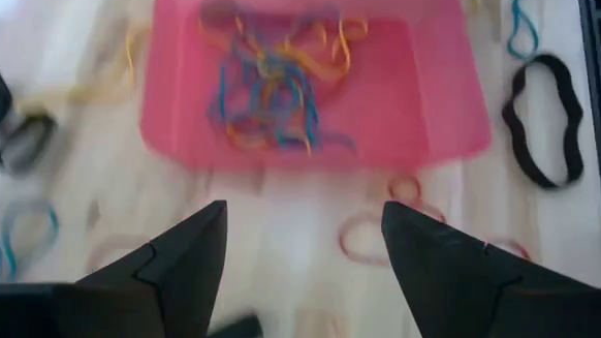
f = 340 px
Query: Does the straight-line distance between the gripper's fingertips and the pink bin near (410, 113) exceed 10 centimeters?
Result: yes
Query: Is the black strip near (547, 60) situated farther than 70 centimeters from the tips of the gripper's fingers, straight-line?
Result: no
